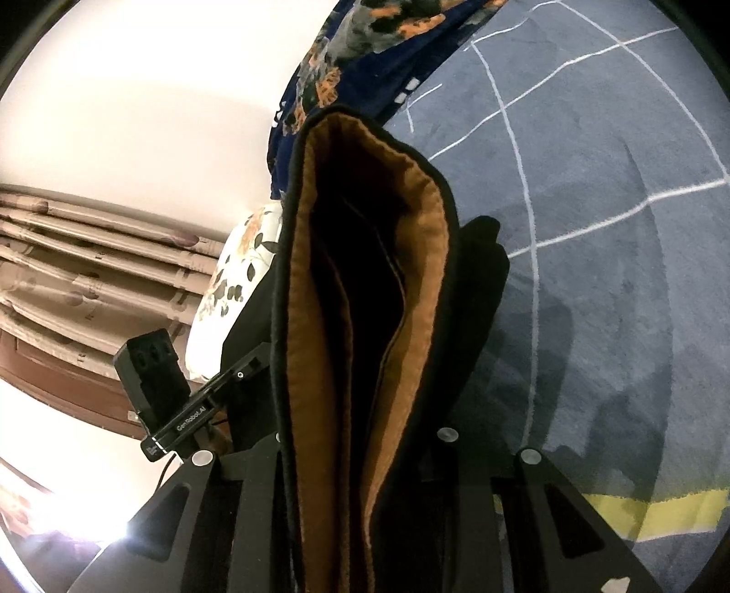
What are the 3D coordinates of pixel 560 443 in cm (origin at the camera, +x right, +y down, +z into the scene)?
(8.5, 5.8, 9.0)

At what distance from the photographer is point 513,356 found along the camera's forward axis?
126 millimetres

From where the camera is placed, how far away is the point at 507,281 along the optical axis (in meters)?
0.14

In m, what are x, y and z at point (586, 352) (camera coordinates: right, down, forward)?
(0.095, 0.018, 0.092)

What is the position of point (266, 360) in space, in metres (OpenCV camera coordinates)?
(-0.085, 0.043, 0.232)

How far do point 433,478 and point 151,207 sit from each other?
1357 millimetres

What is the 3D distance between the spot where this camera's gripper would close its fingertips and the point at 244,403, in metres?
0.17

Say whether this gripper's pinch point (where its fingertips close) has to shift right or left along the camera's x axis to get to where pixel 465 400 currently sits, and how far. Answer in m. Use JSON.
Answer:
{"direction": "right", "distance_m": 0.056}

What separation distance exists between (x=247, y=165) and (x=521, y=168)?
0.81 metres

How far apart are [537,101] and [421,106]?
0.17 m

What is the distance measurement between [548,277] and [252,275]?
29.46 inches

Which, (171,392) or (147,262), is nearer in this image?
(171,392)

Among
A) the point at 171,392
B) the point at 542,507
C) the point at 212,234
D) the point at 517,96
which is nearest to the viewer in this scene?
the point at 542,507

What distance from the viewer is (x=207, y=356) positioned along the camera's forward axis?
0.79 m

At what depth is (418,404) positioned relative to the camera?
0.06 m

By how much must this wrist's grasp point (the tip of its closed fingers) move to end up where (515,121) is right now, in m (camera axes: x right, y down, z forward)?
(0.106, -0.170, 0.015)

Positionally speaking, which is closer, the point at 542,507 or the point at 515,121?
the point at 542,507

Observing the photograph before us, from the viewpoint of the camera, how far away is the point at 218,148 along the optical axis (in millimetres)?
639

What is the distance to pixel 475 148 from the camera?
7.01 inches

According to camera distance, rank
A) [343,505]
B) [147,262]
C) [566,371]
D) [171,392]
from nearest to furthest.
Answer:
1. [343,505]
2. [566,371]
3. [171,392]
4. [147,262]

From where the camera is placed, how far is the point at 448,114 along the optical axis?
0.21 m

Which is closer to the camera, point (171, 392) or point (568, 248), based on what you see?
point (568, 248)

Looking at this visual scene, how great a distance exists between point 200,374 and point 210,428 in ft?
2.31

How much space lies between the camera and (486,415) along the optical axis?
0.423ft

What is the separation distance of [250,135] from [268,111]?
0.353ft

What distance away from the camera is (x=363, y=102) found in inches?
12.51

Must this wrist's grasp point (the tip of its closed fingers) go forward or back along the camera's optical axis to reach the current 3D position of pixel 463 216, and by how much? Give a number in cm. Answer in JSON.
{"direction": "forward", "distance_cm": 5.0}
